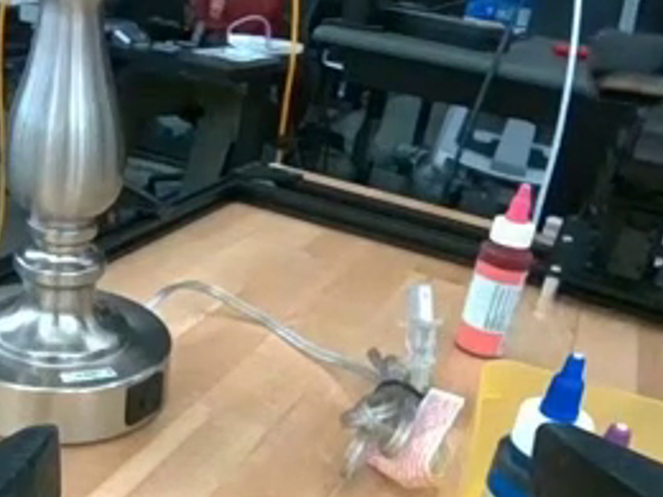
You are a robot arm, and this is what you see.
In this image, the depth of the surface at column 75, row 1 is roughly 36.4 centimeters.
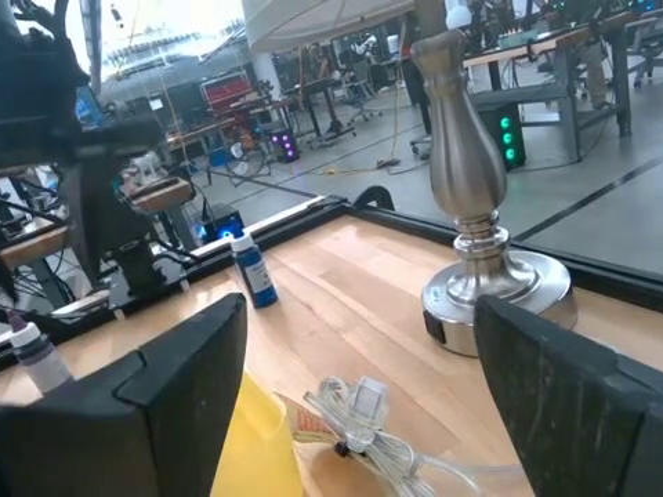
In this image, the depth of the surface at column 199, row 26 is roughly 400.5 centimeters.
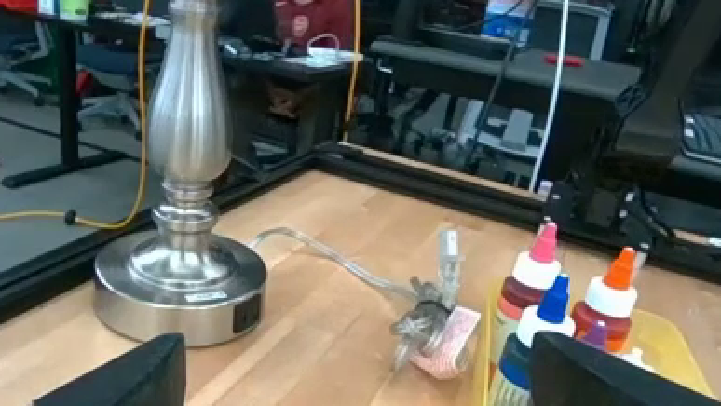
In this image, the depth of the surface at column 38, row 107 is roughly 331.9 centimeters.
